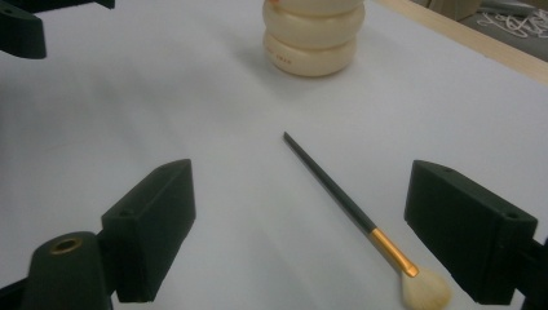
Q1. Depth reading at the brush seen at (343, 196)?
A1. About 20.7 cm

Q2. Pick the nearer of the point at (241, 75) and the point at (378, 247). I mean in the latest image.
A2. The point at (378, 247)

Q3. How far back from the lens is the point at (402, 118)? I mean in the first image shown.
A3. About 26.5 cm

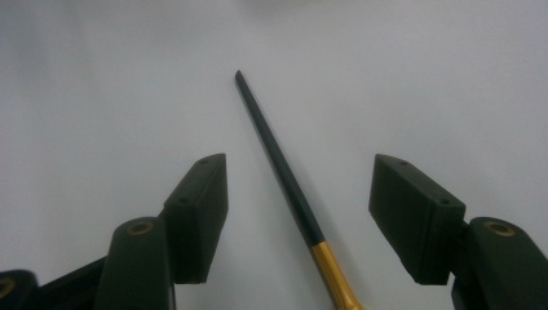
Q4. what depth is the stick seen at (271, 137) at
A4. About 15.7 cm

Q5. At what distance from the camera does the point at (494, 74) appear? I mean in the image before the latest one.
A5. About 31.0 cm

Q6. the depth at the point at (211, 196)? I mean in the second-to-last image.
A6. About 21.1 cm

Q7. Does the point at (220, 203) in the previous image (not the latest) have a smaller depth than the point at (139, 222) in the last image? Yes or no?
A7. No

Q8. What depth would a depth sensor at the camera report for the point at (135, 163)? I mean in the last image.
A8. About 15.1 cm

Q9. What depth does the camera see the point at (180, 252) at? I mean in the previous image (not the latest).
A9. About 18.5 cm

